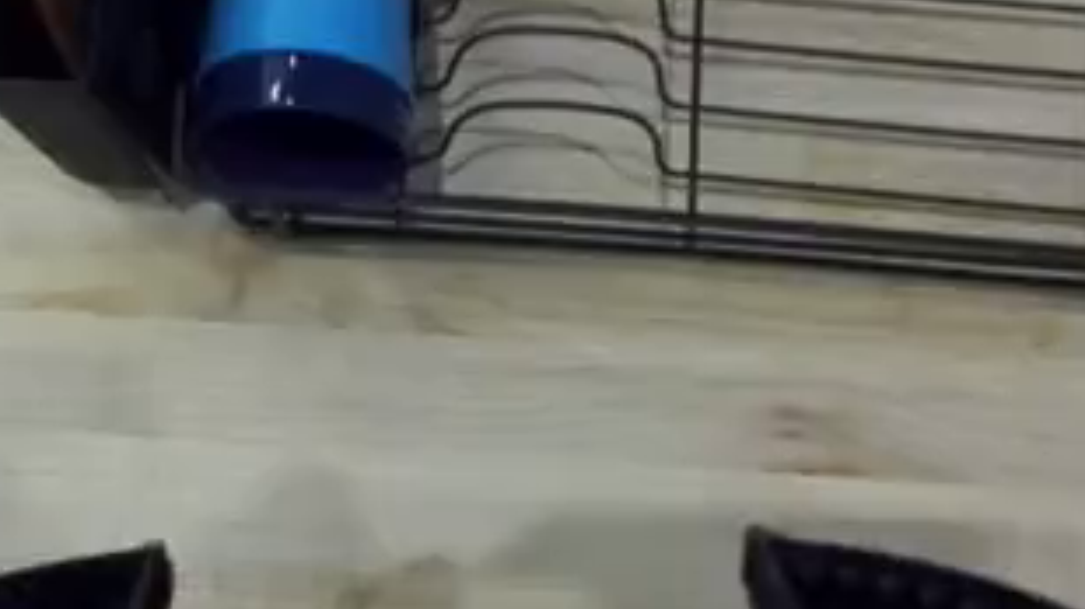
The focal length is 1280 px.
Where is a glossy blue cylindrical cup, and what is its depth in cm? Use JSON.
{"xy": [302, 89], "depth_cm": 40.0}
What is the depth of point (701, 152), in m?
0.50
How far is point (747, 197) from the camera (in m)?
0.50
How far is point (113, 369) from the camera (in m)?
0.48
